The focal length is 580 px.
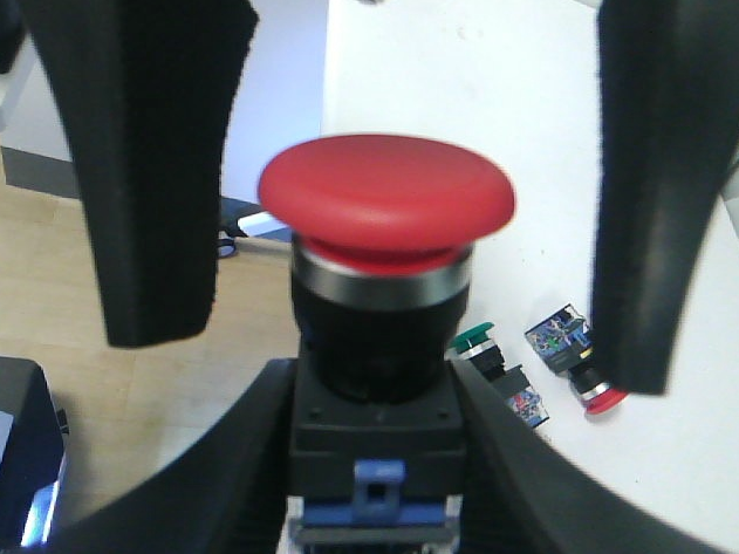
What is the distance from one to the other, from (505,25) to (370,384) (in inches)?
25.33

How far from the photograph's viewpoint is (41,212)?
3.554ft

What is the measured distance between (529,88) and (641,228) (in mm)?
570

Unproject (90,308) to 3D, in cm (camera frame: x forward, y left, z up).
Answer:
(105.2, 50.5, -5.7)

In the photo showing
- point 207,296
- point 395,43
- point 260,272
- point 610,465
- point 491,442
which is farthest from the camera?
point 260,272

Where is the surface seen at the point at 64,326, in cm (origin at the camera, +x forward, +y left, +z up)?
(102.4, 53.6, -8.6)

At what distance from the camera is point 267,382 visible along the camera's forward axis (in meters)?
0.10

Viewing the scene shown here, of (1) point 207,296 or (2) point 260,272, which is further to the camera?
(2) point 260,272

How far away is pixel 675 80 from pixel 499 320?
1.288 feet

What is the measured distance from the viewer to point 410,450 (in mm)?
89

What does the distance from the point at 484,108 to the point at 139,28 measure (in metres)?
0.53

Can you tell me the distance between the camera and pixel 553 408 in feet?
1.44

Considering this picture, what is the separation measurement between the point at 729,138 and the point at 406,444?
0.204 ft

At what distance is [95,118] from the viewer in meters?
0.08

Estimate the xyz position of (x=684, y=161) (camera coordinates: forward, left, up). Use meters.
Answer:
(0.079, -0.043, 0.016)

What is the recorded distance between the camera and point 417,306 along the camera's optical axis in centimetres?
8.5

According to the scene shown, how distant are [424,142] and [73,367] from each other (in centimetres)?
105.8

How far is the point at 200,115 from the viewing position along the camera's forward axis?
0.09 metres

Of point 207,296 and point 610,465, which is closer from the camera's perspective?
point 207,296

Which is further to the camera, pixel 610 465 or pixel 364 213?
pixel 610 465

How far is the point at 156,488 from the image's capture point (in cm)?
7.0

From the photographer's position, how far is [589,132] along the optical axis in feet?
1.99

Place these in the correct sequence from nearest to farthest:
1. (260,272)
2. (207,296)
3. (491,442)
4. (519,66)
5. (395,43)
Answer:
(491,442), (207,296), (395,43), (519,66), (260,272)
